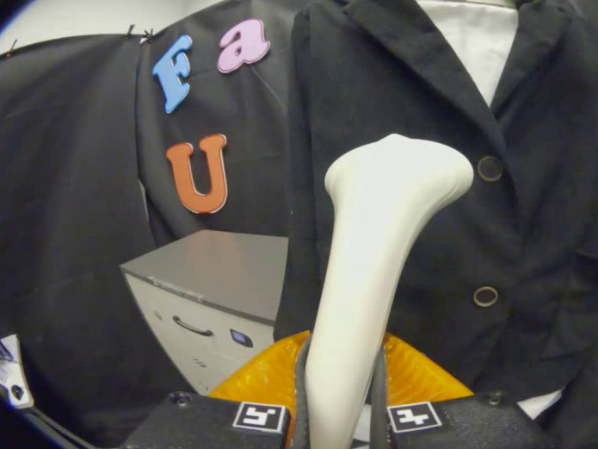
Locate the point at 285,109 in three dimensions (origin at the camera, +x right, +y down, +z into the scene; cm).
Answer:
(-5.2, -39.0, 75.8)

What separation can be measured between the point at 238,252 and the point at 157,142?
0.729m

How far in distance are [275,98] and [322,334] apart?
816mm

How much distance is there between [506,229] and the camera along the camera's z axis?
7.47 inches

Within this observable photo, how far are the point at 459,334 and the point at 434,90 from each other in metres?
0.273

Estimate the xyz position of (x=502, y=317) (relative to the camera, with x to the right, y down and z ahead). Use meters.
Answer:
(0.188, 0.105, 0.196)

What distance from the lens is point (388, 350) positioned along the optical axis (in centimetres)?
11.0

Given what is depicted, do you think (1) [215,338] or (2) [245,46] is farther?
(2) [245,46]

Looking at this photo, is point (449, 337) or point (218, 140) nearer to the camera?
point (449, 337)

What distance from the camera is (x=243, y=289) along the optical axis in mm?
444

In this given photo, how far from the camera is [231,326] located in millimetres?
418

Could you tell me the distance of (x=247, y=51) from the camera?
0.742 m

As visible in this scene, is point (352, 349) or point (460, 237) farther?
point (460, 237)

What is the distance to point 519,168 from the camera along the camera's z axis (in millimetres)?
179

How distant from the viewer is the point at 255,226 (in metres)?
0.941

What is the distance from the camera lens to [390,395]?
0.249ft

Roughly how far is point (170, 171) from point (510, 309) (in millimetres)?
1169

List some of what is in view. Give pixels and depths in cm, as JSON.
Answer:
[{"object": "dark woven jacket", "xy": [543, 191], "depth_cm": 17.1}, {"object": "white garment", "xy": [478, 45], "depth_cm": 17.5}, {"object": "grey metal drawer cabinet", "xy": [207, 286], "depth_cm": 46.6}]
